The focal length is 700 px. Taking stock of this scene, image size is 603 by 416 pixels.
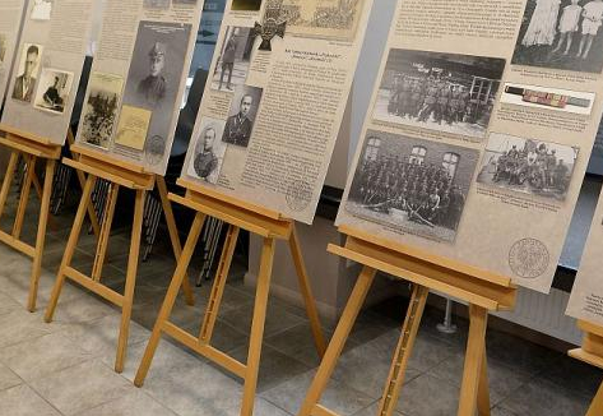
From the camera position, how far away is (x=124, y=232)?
4.69m

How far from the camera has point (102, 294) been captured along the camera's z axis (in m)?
2.99

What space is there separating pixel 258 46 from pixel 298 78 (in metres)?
0.23

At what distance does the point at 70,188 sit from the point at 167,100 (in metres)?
2.90

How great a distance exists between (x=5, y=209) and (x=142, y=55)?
2.78m

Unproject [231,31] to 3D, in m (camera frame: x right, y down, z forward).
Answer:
(-0.25, -0.64, 2.51)

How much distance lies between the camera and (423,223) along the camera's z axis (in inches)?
78.5

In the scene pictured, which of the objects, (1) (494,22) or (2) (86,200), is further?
(2) (86,200)

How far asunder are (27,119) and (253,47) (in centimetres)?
159

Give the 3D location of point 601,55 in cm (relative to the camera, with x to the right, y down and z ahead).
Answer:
(72, -37, 178)

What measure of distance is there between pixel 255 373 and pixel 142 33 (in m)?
1.48

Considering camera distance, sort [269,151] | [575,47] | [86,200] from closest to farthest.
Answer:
[575,47]
[269,151]
[86,200]

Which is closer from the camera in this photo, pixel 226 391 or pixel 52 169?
pixel 226 391

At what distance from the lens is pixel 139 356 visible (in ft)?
9.84

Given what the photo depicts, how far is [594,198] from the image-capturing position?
3479mm

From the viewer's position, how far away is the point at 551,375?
3.11m

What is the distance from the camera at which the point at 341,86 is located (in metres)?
2.22

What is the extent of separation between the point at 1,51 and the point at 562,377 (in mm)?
3273

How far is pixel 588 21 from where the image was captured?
1794mm

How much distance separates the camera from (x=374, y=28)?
3.27 metres

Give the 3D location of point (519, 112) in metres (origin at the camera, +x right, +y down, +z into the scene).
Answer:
(0.56, -0.24, 1.87)

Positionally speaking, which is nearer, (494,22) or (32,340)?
(494,22)

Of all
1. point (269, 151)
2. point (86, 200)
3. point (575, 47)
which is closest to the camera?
point (575, 47)
